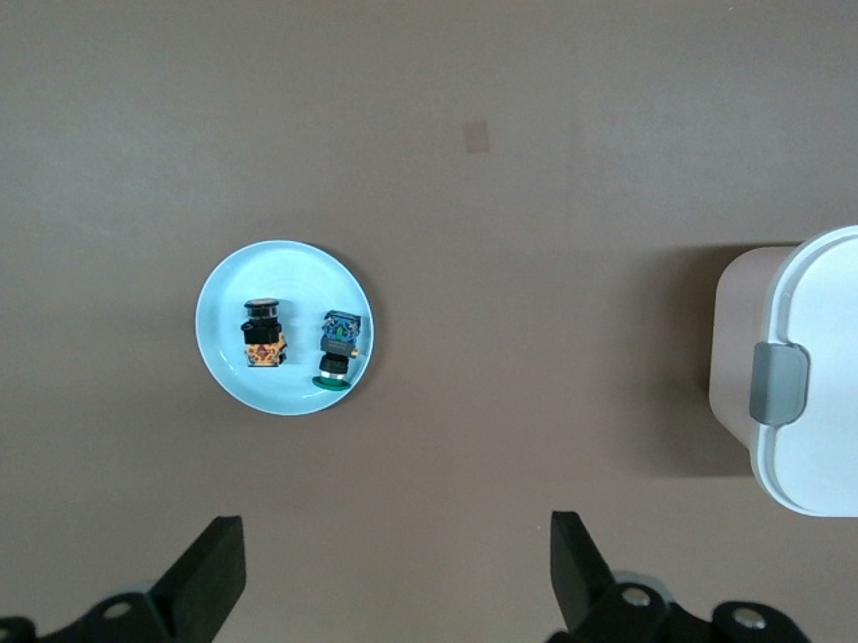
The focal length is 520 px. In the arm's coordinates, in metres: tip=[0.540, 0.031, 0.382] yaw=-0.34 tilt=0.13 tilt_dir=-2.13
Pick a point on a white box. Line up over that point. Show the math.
White box: at (811, 389)
Where the gripper would land: (433, 309)
Error right in the image ≈ 0.293 m
Error up in the image ≈ -0.040 m
Image right, in the arm's axes = (cos(yaw), sin(yaw)) = (cos(-0.34), sin(-0.34)) = (0.943, -0.333)
Image up, in the arm's axes = (-sin(yaw), cos(yaw)) = (0.333, 0.943)
Move = error right · image right + error up · image up = 0.293 · (0.943, -0.333) + (-0.040) · (0.333, 0.943) = (0.263, -0.135) m
New position = tip + move = (0.540, 0.031) + (0.263, -0.135) = (0.803, -0.104) m
Distance to move = √(0.263² + (-0.135)²) = 0.296 m
Already lined up (within 0.02 m)? 0.296 ≥ 0.02, so no
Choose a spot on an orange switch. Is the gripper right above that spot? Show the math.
Orange switch: at (263, 335)
Where the gripper would land: (433, 309)
Error right in the image ≈ -0.170 m
Error up in the image ≈ -0.019 m
Image right, in the arm's axes = (cos(yaw), sin(yaw)) = (cos(-0.34), sin(-0.34)) = (0.943, -0.333)
Image up, in the arm's axes = (-sin(yaw), cos(yaw)) = (0.333, 0.943)
Move = error right · image right + error up · image up = -0.170 · (0.943, -0.333) + (-0.019) · (0.333, 0.943) = (-0.167, 0.039) m
New position = tip + move = (0.540, 0.031) + (-0.167, 0.039) = (0.373, 0.070) m
Distance to move = √((-0.167)² + 0.039²) = 0.171 m
Lined up (within 0.02 m)? 0.171 ≥ 0.02, so no
